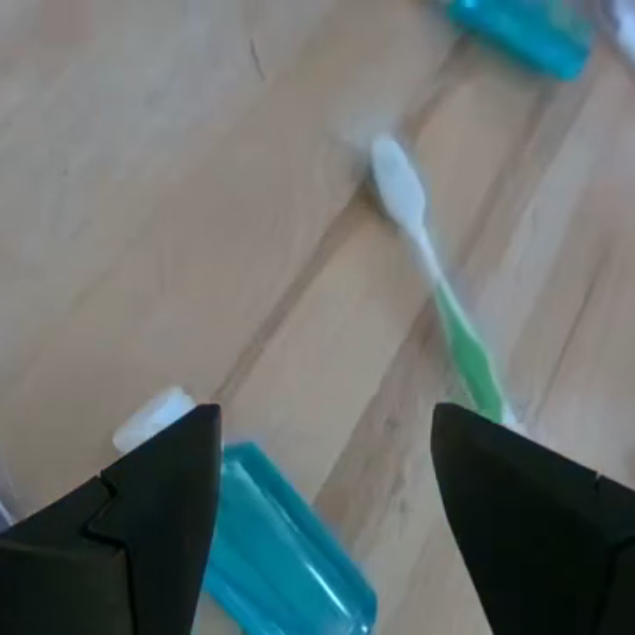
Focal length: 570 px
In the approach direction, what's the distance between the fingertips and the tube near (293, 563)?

3.3 cm

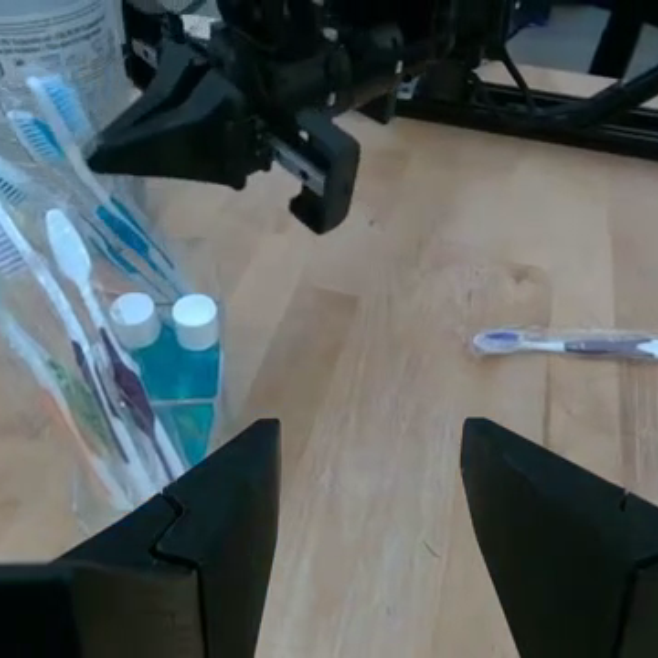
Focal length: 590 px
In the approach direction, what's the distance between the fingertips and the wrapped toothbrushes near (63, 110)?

21.7 cm

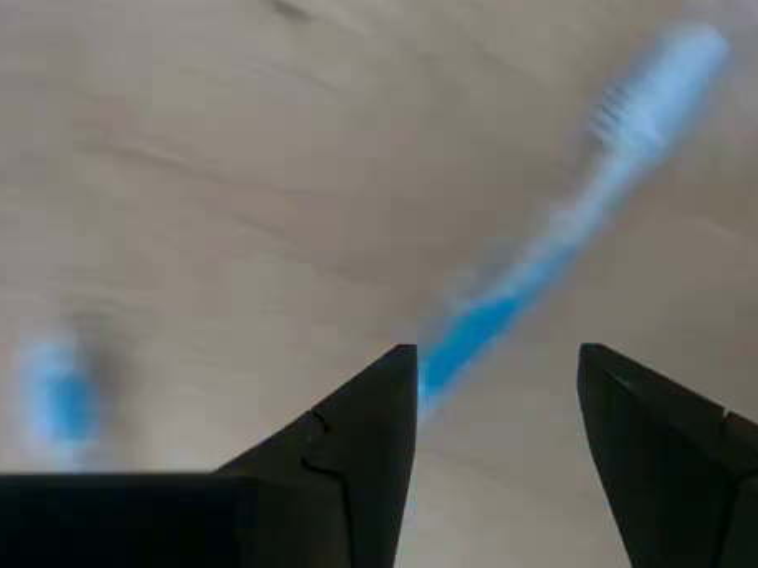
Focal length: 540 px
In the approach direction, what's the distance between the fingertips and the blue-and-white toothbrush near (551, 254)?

4.2 cm

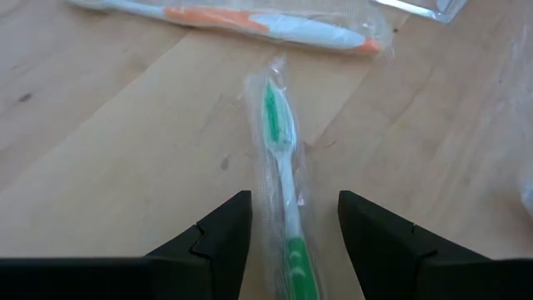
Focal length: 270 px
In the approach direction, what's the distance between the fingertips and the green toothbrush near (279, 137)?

0.7 cm

